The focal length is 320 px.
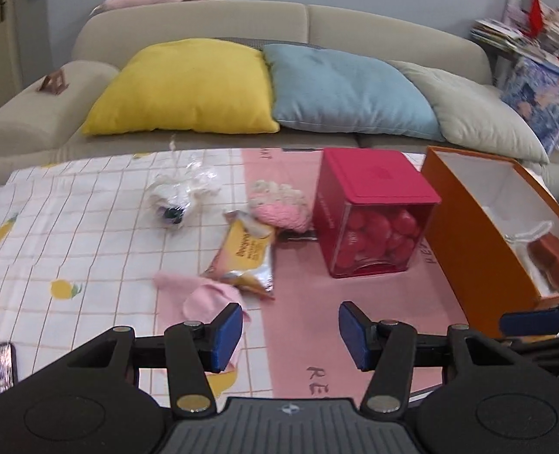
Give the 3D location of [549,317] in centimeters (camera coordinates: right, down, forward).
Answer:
(18.5, 6.1, 15.8)

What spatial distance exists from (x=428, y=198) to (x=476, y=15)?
173.0 cm

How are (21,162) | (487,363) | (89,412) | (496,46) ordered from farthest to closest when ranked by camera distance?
1. (496,46)
2. (21,162)
3. (487,363)
4. (89,412)

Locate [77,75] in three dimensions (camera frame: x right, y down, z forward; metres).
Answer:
(-0.695, -0.520, 0.859)

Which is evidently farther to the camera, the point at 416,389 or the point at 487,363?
the point at 416,389

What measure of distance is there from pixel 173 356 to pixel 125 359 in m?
0.013

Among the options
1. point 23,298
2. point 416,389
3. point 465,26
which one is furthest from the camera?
point 465,26

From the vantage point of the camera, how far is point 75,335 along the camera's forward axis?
301 millimetres

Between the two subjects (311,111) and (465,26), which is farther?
(465,26)

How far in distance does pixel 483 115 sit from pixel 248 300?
78.0 centimetres

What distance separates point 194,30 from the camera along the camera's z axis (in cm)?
108.9

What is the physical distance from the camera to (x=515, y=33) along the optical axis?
1.110 metres

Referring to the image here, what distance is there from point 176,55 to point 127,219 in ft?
1.651

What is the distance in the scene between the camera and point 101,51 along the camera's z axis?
1.041 m

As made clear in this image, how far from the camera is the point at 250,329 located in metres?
0.337

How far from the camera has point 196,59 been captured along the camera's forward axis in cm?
69.5

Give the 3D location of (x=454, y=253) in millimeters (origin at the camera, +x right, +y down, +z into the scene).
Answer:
(239, 35, 393)

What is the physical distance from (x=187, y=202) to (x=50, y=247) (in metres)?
0.231

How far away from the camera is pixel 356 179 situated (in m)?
0.355

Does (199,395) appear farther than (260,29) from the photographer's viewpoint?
No

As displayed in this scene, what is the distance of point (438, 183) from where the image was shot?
0.431 m

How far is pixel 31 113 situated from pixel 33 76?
1.701m

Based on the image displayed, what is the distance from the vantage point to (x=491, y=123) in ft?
2.289
